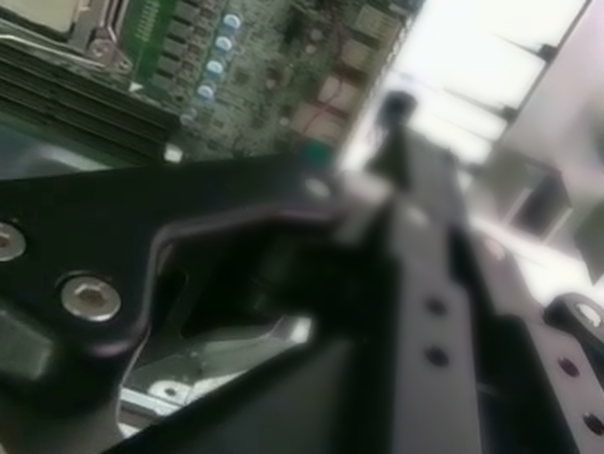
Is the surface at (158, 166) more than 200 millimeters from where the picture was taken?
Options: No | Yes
No
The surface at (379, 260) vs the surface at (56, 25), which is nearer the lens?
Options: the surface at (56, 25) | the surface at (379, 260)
the surface at (379, 260)
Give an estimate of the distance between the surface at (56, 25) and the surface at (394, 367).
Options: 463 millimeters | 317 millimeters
317 millimeters
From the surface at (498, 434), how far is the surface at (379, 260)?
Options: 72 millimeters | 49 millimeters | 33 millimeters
33 millimeters
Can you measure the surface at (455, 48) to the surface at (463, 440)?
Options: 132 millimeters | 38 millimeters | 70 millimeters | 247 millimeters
132 millimeters
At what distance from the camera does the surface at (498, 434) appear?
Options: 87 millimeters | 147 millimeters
87 millimeters
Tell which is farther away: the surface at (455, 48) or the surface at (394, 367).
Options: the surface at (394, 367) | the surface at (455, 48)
the surface at (455, 48)
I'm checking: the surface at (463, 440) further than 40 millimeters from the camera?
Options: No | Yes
Yes
